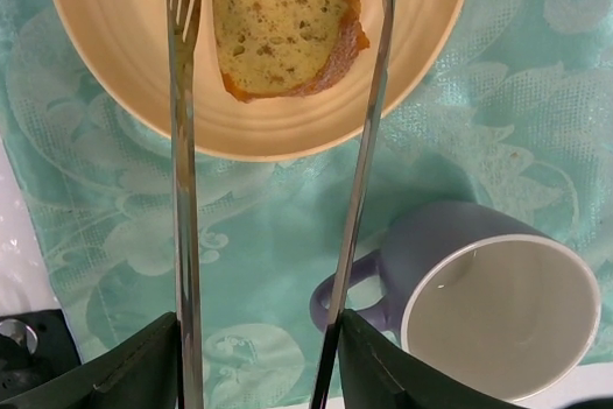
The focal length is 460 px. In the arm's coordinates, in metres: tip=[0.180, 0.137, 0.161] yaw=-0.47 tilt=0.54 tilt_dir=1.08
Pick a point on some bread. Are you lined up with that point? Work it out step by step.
Bread: pixel (290, 36)
Going straight down, the gripper lands at: (265, 219)
Gap right in the picture: about 0.014 m
Gap up in the picture: about 0.098 m
Picture right, in the arm's axes = (cos(yaw), sin(yaw)) = (cos(-0.47), sin(-0.47)) = (0.892, -0.453)
Picture up, in the arm's axes = (-sin(yaw), cos(yaw)) = (0.453, 0.892)
Move = gap right * picture right + gap up * picture up = 0.014 * (0.892, -0.453) + 0.098 * (0.453, 0.892) = (0.057, 0.081) m
Goal = tip + move = (0.180, 0.137) + (0.057, 0.081) = (0.237, 0.218) m
Distance to move = sqrt(0.057^2 + 0.081^2) = 0.099 m
Lined up (within 0.02 m)? 0.099 >= 0.02, so no
